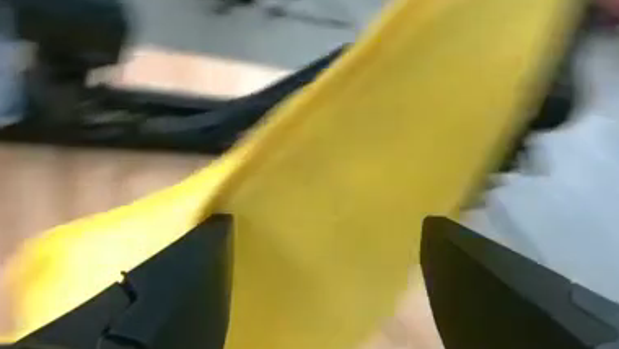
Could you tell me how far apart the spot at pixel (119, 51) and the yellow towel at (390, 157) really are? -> 326 mm.
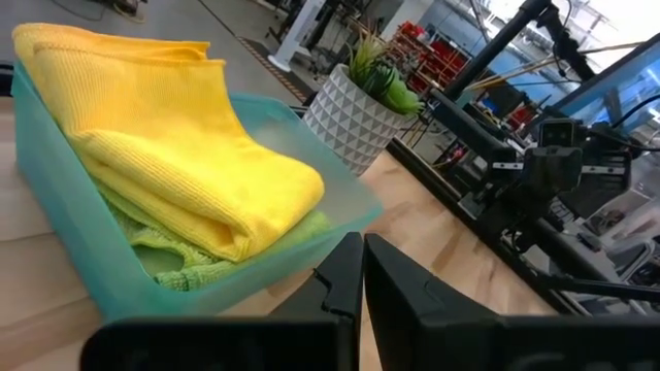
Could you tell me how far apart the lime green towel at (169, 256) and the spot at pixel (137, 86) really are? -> 123 mm.
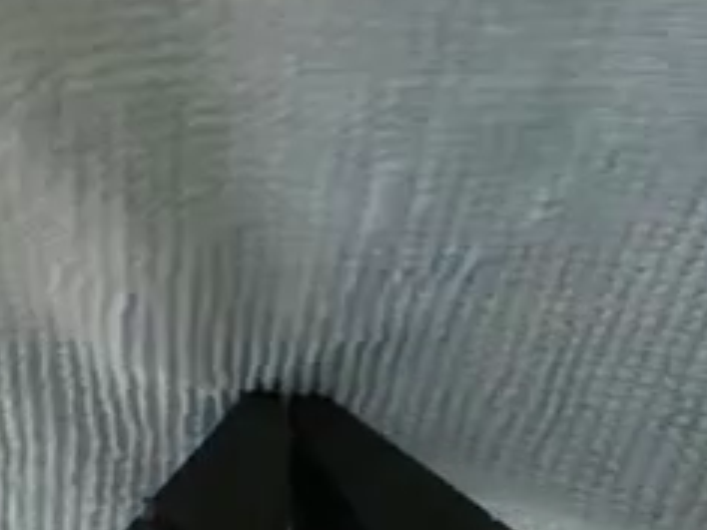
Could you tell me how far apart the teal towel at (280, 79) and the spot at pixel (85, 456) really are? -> 47 mm.
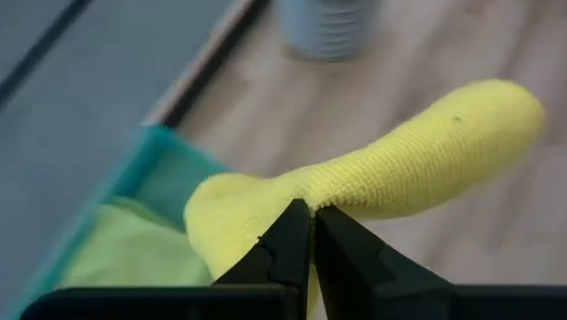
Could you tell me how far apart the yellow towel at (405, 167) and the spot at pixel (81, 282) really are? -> 373 mm.
